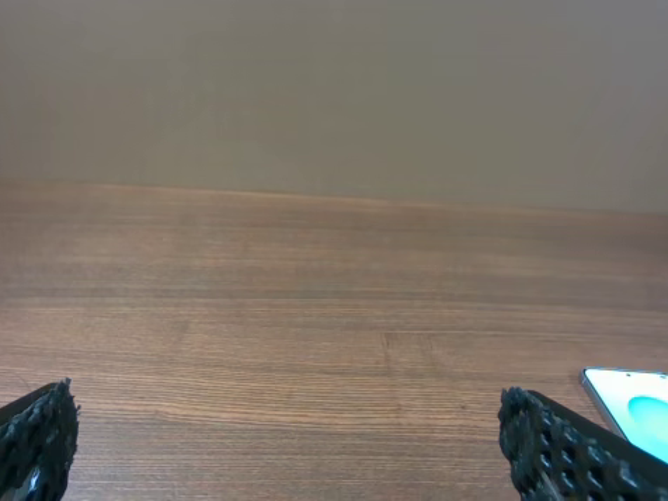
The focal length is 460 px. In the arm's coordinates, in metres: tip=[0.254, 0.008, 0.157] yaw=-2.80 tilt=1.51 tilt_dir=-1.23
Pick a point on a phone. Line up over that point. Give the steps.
Phone: at (651, 411)
Spot straight below the gripper: below the image
Error right in the image: about 0.257 m
Error up in the image: about 0.154 m
Image right, in the arm's axes = (cos(yaw), sin(yaw)) = (cos(-2.80), sin(-2.80)) = (-0.942, -0.335)
Image up, in the arm's axes = (-sin(yaw), cos(yaw)) = (0.335, -0.942)
Move = error right * image right + error up * image up = 0.257 * (-0.942, -0.335) + 0.154 * (0.335, -0.942) = (-0.191, -0.231) m
Goal = tip + move = (0.254, 0.008) + (-0.191, -0.231) = (0.063, -0.223) m
Length of the move = sqrt((-0.191)^2 + (-0.231)^2) = 0.300 m
Lined up to begin with (within 0.02 m)? 0.300 >= 0.02, so no
